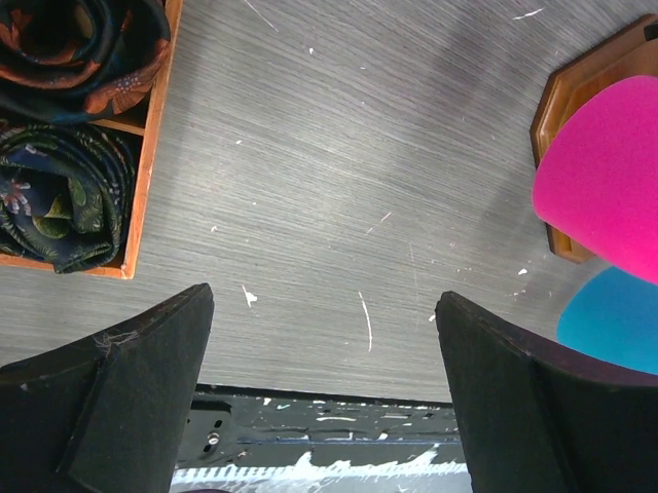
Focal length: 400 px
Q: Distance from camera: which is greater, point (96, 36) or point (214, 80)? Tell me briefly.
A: point (214, 80)
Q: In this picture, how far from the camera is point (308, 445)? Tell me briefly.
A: Looks like 44.8 centimeters.
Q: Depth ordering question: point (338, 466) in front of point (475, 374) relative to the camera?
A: no
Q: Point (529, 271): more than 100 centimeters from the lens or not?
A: no
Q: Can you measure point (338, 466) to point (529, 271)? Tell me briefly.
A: They're about 32.0 centimeters apart.
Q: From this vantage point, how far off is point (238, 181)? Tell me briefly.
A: 27.6 centimeters from the camera.
